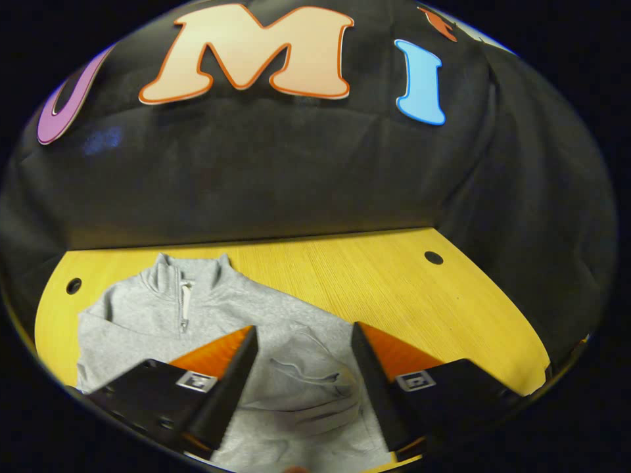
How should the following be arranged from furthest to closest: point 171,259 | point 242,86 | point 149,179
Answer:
point 171,259, point 149,179, point 242,86

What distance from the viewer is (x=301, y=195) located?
38.2 cm

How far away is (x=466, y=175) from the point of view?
466 mm

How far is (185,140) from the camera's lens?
0.883 feet

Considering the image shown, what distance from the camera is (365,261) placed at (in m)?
0.422

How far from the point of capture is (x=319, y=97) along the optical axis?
0.275 meters

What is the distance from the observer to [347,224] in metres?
0.465

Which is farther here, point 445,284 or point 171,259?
point 445,284

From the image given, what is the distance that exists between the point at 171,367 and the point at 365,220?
46.5cm

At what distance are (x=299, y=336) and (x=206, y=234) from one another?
0.935ft

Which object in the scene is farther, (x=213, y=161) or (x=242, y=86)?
(x=213, y=161)

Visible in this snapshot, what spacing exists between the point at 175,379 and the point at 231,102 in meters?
0.372

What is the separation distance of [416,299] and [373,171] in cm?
29.6

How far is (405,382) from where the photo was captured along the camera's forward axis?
63mm

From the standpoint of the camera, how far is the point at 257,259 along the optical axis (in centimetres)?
38.4

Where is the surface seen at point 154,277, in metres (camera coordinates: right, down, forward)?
(-0.265, 0.077, 0.268)

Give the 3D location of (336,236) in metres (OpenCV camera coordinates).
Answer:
(0.047, 0.001, 0.478)

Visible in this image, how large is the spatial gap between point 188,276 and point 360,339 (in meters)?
0.311

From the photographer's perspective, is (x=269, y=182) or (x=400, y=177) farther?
(x=400, y=177)

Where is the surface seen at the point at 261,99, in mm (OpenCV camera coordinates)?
(-81, -245, 256)

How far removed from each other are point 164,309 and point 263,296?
16.0cm

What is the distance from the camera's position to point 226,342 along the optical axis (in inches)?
4.50

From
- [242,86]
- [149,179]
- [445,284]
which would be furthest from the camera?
[445,284]
